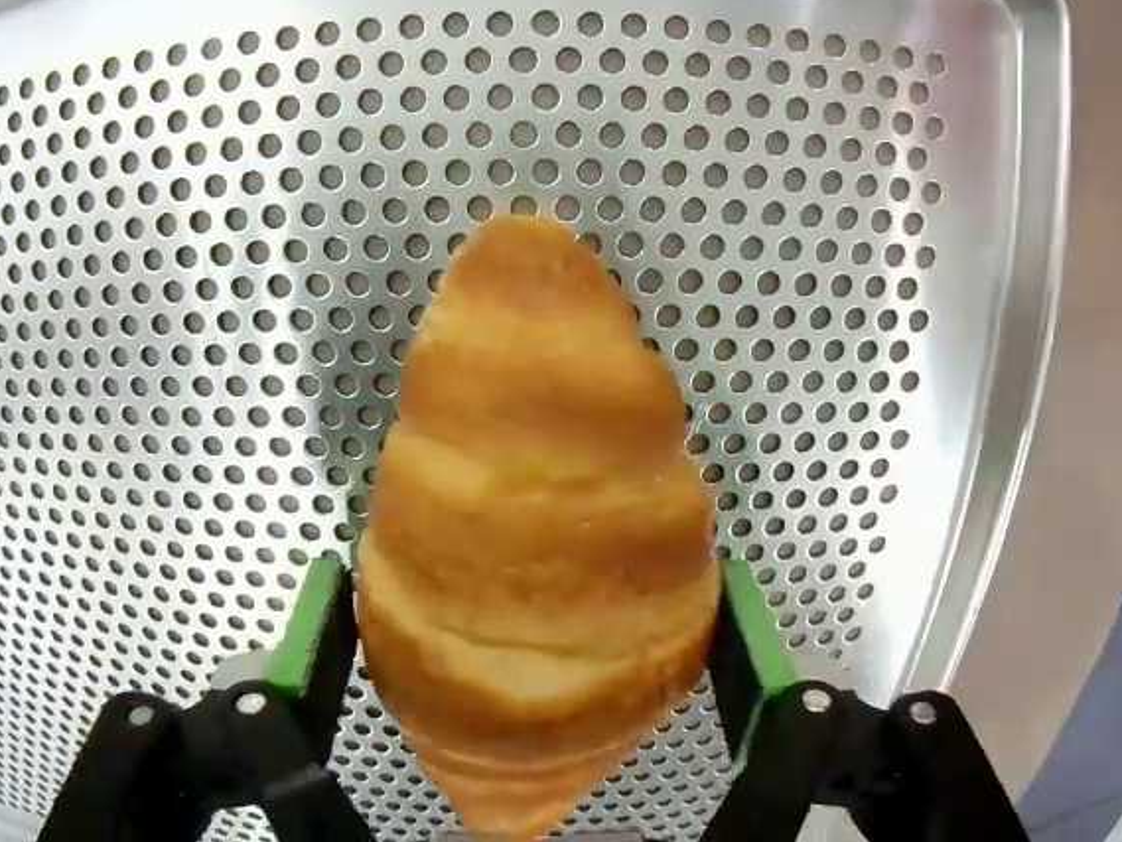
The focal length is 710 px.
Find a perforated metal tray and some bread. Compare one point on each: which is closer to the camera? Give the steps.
Perforated metal tray: at (204, 144), depth ≈ 12.7 cm
Bread: at (537, 586), depth ≈ 10.1 cm
Depths: 10.1 < 12.7
Closer to the camera: bread
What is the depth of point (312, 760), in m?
0.08
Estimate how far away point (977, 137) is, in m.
0.13
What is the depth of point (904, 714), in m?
0.09
